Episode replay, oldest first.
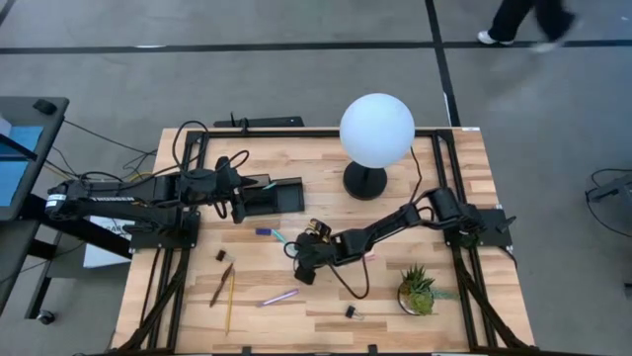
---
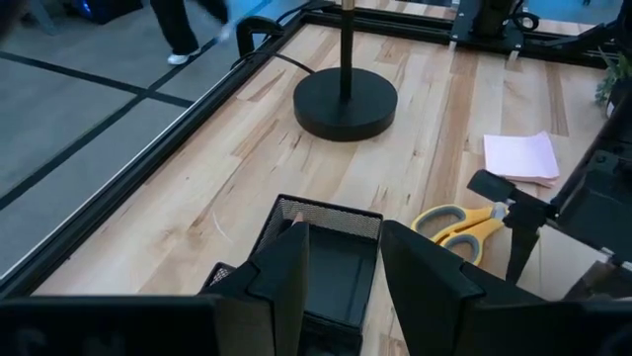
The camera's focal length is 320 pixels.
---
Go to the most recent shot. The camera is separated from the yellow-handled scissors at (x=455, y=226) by 33.5 cm.
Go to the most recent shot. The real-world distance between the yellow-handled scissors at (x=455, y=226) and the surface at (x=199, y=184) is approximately 29.6 cm.
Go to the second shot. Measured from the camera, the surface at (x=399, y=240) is 8.8 cm away.
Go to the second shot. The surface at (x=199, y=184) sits 39.0 cm from the camera.
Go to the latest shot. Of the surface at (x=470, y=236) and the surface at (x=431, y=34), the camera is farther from the surface at (x=431, y=34).
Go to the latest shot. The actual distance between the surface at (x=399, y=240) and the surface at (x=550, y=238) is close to 33.1 cm.
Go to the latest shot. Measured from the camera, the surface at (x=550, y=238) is 33.1 cm away.
